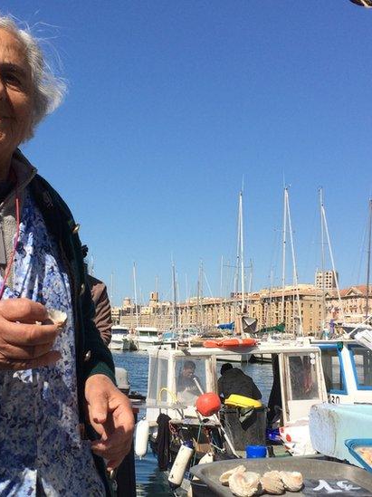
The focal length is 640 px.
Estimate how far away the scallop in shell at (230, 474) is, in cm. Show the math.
Edges: (222, 484), (242, 465)
True size ≈ 8.8 cm
Size in the image = √((242 − 222)² + (484 − 465)²) = 28 px
Distance = focal length × true size ÷ size in the image = 640 × 8.8 ÷ 28 = 201.1 cm
